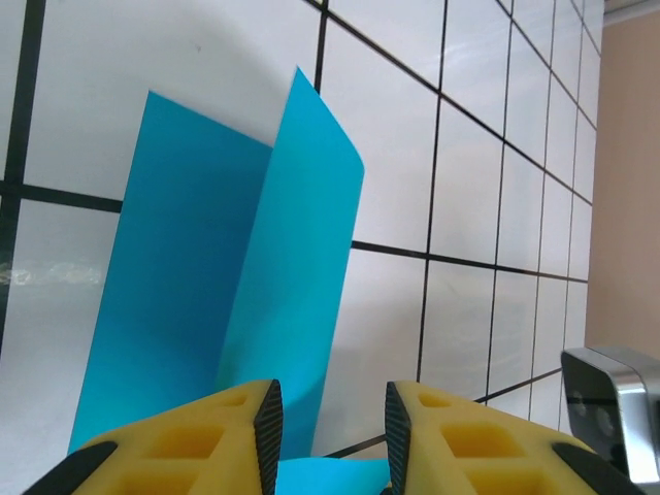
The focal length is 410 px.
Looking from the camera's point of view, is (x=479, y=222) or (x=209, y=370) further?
(x=479, y=222)

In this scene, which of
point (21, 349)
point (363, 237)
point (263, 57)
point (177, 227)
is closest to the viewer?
point (21, 349)

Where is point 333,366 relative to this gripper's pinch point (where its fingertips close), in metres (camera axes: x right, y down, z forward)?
(0.001, 0.020, 0.095)

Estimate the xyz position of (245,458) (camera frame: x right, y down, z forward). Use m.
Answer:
(-0.013, 0.033, 0.064)

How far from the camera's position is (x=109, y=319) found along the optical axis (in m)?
0.120

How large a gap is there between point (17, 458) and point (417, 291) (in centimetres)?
18.9

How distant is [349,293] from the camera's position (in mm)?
195

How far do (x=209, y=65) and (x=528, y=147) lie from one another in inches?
12.16

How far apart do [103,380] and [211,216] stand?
61mm

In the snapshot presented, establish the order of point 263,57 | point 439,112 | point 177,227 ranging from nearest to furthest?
1. point 177,227
2. point 263,57
3. point 439,112

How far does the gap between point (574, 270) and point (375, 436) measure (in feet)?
1.243

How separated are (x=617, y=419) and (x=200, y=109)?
184 millimetres

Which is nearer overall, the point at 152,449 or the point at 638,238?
the point at 152,449

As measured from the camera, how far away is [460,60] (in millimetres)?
266

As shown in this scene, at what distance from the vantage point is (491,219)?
1.004 ft

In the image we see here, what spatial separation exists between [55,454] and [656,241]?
651mm

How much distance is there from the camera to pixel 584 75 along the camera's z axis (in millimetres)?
484

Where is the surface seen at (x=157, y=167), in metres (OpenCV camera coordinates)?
(-0.054, -0.026, 0.129)

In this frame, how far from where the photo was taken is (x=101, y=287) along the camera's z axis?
118 millimetres

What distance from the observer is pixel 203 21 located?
139 mm

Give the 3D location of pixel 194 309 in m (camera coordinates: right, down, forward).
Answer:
(-0.046, 0.020, 0.139)

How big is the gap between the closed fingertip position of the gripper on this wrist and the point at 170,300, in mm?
68

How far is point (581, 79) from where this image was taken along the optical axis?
0.474m

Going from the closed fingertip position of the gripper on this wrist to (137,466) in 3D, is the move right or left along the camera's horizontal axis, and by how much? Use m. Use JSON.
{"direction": "left", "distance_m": 0.029}

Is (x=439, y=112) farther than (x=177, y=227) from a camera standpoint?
Yes

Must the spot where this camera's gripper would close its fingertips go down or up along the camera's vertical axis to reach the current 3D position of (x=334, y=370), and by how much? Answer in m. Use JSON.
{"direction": "down", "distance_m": 0.022}

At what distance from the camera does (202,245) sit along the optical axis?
0.461ft
